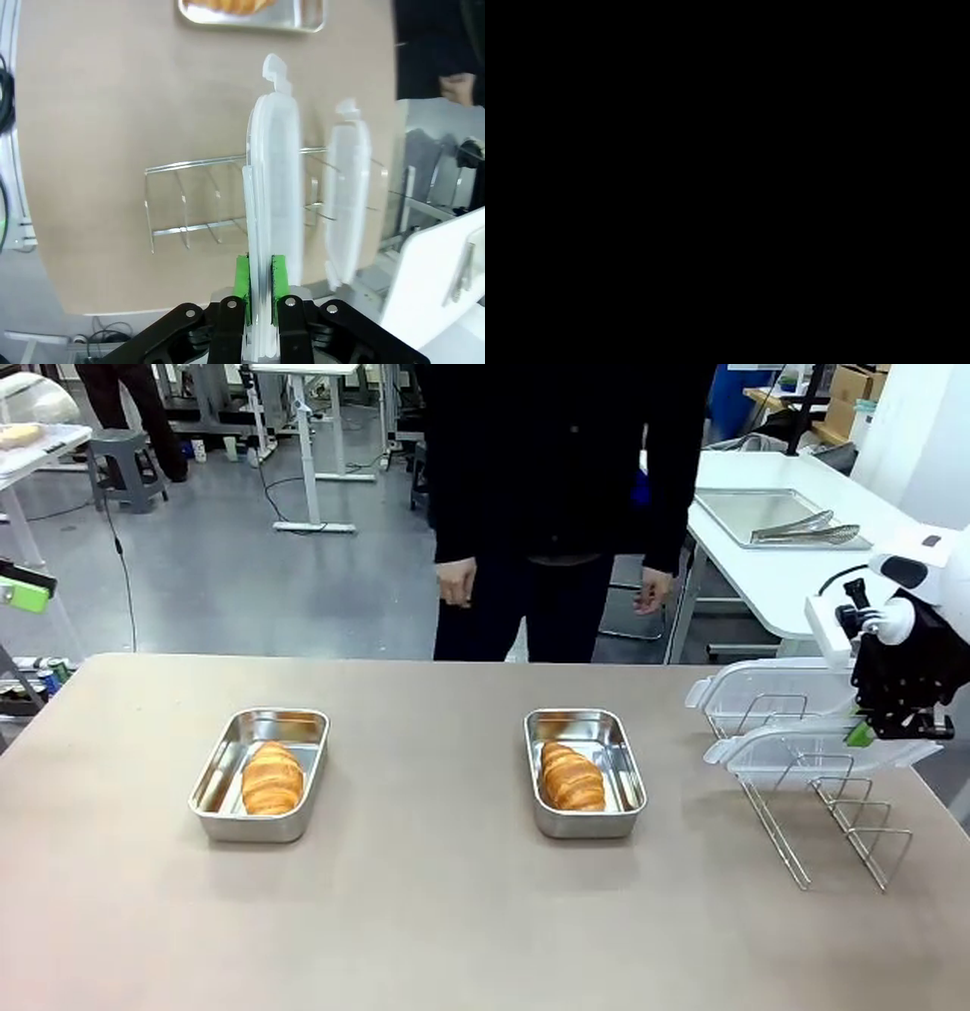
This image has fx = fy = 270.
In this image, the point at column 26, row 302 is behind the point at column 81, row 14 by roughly 0.835 m.
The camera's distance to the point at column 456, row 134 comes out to 1.768 m.
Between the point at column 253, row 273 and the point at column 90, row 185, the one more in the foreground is the point at column 253, row 273.
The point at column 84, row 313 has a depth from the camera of 0.352 m.
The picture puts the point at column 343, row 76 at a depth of 0.380 m.
